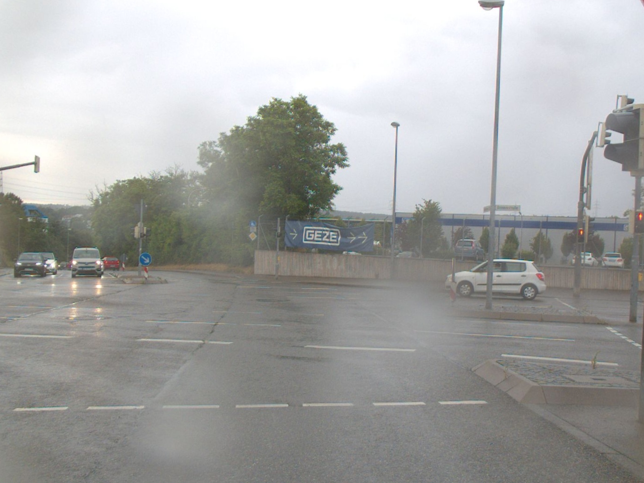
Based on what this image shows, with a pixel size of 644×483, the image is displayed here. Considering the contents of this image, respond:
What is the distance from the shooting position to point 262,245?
163ft

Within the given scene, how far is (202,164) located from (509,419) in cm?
6292

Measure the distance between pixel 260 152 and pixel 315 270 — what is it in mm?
13303

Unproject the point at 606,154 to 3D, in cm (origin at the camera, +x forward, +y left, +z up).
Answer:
(699, -265, 78)

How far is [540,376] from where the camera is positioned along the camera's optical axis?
850 centimetres

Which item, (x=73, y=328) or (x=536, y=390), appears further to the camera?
(x=73, y=328)

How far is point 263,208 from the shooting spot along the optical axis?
48955 millimetres

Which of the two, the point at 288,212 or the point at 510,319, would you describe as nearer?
the point at 510,319

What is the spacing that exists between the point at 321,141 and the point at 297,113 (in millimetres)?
3539

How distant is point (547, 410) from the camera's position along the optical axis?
7.38 meters

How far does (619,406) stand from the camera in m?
7.66

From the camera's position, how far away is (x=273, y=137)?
155ft

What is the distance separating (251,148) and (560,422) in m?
45.3

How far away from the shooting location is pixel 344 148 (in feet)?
169

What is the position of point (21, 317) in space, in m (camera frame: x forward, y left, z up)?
(17.47, 6.96, -1.67)

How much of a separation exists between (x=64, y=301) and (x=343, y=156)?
31.5 m

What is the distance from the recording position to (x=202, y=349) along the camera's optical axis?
11.6 meters

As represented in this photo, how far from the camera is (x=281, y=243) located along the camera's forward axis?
162ft

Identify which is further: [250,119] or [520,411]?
[250,119]

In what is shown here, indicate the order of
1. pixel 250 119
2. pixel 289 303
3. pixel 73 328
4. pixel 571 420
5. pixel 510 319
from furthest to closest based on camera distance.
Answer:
pixel 250 119, pixel 289 303, pixel 510 319, pixel 73 328, pixel 571 420

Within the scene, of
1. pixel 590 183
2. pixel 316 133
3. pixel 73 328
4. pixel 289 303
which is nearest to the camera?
pixel 73 328

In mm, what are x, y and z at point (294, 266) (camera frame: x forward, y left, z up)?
(45245, 1651, -1438)

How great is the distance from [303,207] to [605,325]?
3468cm
